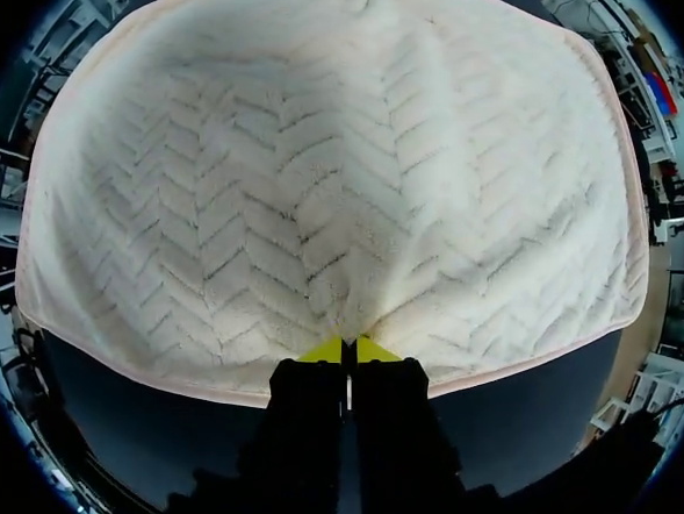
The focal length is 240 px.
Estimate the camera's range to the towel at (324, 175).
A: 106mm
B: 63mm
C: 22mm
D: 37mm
A
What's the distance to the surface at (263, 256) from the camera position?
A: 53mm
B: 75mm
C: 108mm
C
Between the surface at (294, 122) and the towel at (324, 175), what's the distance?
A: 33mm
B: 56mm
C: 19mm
A
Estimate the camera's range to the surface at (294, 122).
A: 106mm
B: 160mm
A
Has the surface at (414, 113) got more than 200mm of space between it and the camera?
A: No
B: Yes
A
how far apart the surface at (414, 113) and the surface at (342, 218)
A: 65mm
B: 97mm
A
